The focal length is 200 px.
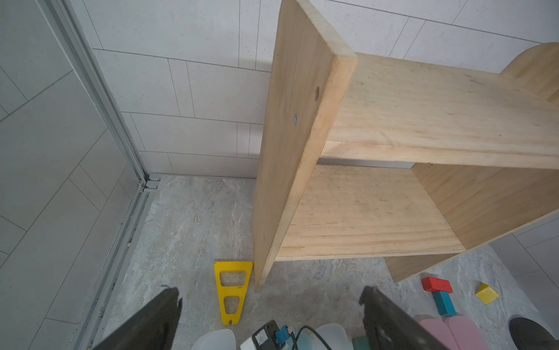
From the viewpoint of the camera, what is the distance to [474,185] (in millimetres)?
365

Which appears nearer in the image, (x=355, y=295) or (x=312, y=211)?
(x=312, y=211)

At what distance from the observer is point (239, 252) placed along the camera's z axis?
51.7 centimetres

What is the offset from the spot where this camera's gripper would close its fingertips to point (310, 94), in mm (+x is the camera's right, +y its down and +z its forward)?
(27, -109, 40)

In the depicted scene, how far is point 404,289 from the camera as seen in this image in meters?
0.53

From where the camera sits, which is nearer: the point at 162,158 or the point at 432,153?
the point at 432,153

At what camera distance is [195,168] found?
25.43 inches

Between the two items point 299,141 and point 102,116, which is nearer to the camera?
point 299,141

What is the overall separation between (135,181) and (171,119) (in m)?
0.22

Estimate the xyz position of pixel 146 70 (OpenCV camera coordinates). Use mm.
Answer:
(-273, -233, 429)

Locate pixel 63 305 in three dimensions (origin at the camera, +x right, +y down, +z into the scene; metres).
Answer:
(-0.410, 0.223, 0.383)

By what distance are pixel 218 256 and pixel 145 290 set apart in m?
0.17

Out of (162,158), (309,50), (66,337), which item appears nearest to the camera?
(309,50)

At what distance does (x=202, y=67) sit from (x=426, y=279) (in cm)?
76.2

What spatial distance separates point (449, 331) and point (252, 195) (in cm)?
60.7

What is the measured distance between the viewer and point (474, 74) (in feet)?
1.02

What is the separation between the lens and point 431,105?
8.36 inches

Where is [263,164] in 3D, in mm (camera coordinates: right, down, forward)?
(-16, -34, 367)

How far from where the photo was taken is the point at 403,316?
0.228 ft

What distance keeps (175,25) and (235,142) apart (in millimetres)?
280

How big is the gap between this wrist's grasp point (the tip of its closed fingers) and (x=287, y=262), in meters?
0.45

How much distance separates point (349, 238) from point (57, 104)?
1.837 ft

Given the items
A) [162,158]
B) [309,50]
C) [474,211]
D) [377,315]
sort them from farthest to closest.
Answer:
[162,158], [474,211], [309,50], [377,315]

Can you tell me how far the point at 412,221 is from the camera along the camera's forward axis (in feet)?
1.29

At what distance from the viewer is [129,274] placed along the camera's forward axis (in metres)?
0.45

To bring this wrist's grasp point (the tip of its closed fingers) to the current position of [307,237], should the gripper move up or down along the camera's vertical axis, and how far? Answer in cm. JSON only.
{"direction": "down", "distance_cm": 3.5}

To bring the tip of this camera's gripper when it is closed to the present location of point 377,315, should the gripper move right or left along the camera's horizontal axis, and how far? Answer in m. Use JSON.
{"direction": "right", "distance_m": 0.042}
